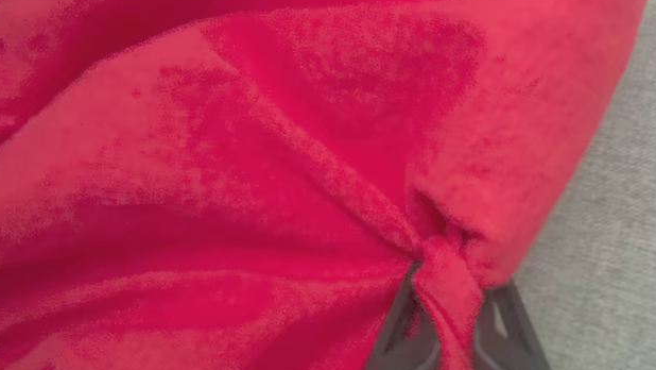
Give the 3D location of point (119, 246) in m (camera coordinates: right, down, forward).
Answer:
(-0.044, 0.014, 0.125)

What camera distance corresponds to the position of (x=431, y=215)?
0.104 m

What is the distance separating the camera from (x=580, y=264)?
0.107 metres

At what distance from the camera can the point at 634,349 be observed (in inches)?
3.82

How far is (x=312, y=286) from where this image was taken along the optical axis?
4.57 inches

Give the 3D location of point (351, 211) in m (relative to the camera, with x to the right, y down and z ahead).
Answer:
(0.005, 0.006, 0.116)

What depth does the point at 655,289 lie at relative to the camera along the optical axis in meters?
0.100

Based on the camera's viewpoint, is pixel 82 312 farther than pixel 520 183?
Yes

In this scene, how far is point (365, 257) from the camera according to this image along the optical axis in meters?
0.116

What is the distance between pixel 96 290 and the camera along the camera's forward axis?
5.07 inches

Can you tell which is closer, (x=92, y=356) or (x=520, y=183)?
(x=520, y=183)

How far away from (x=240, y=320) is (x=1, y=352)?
0.194 ft

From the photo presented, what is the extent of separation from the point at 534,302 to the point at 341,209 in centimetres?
4.7

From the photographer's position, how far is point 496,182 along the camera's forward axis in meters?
0.095

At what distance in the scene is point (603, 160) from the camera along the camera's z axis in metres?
0.116

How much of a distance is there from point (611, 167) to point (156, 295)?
4.29 inches

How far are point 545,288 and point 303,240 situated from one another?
55mm

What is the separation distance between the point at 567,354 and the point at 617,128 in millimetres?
57

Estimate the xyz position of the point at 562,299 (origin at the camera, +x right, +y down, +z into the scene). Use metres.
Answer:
(0.050, 0.025, 0.106)

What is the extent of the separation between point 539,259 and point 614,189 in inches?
0.99
